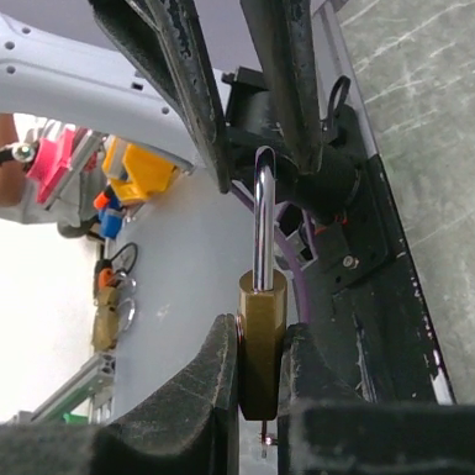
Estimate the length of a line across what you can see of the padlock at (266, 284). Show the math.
Physical size ≈ 1.1 cm
Endpoints: (239, 283), (286, 285)
Size in pixels = √((286 − 239)² + (285 − 283)²) = 47 px
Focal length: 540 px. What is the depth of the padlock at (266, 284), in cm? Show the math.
Depth = focal length × physical size / size in pixels = 540 × 1.1 / 47 = 12.6 cm
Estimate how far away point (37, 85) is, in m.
0.380
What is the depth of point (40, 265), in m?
2.143
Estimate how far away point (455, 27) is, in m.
0.475
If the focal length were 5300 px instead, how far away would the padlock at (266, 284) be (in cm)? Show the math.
Depth = focal length × physical size / size in pixels = 5300 × 1.1 / 47 = 124.0 cm
